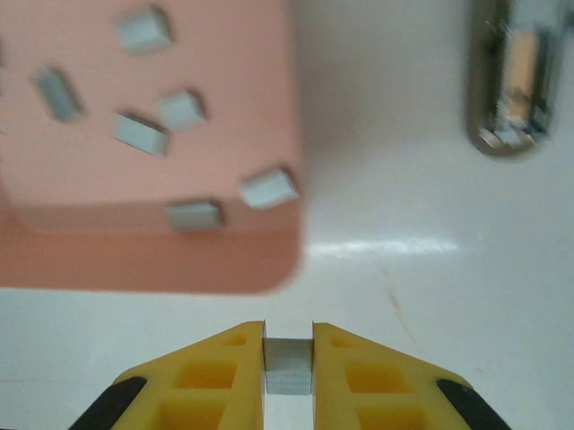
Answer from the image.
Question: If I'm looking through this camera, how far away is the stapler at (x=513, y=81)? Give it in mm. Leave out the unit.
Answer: 111

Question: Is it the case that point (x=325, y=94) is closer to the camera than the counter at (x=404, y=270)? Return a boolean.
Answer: True

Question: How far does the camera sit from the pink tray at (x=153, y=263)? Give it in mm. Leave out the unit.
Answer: 158

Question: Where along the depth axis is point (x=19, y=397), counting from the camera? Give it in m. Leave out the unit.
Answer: 0.266

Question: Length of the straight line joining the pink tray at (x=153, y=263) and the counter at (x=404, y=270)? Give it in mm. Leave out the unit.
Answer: 114

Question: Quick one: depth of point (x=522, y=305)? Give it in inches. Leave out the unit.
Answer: 6.1

